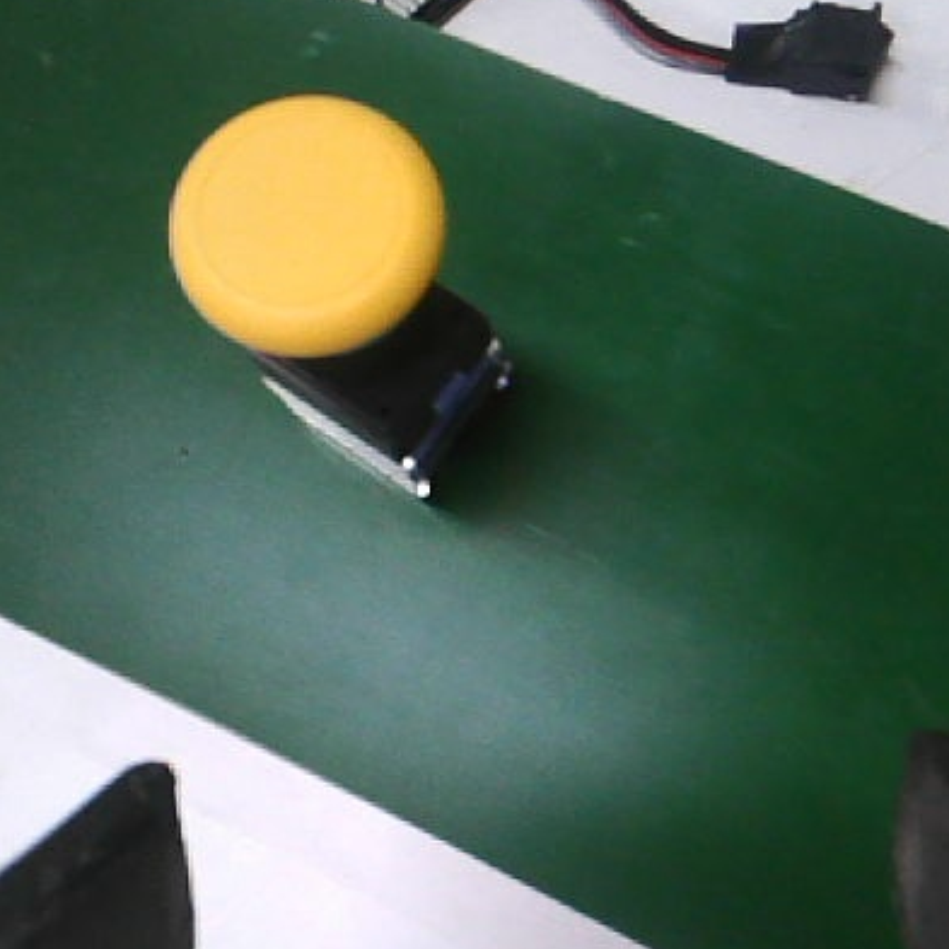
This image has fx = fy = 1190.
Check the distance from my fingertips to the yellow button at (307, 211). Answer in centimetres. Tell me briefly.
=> Around 9 centimetres, I'd say.
